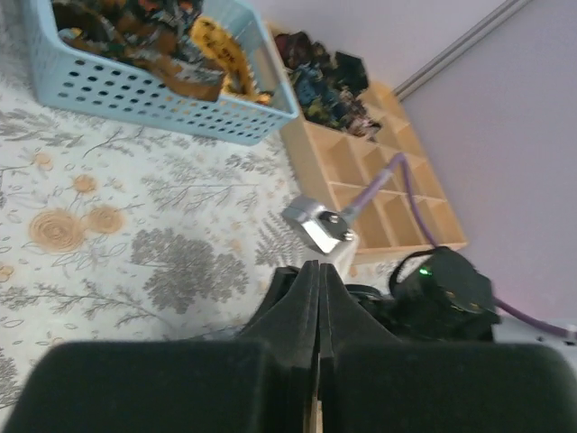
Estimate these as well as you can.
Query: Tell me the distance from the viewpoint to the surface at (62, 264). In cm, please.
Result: 33.3cm
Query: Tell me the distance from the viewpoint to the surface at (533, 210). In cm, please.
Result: 77.0cm
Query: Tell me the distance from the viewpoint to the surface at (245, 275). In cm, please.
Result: 45.1cm
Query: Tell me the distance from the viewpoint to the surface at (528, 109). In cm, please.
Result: 78.8cm
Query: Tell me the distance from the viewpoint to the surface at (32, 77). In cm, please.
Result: 39.8cm
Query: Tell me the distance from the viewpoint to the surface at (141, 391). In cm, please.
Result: 3.2cm
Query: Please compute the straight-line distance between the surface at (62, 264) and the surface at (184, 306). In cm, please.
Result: 10.9cm
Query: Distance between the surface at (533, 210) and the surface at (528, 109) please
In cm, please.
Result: 22.0cm
